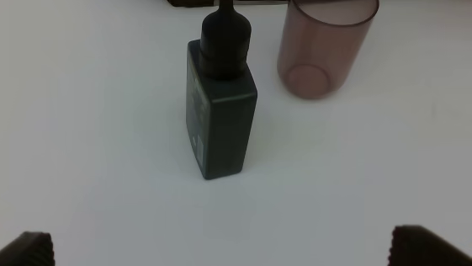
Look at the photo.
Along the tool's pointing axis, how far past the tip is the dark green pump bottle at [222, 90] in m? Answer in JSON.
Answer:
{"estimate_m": 0.216}
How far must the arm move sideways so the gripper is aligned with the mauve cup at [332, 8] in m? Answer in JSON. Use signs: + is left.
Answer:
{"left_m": -0.100}
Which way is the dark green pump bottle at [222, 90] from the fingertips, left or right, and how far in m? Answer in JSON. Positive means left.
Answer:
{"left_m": -0.008}
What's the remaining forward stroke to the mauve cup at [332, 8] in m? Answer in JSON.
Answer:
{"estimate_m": 0.313}
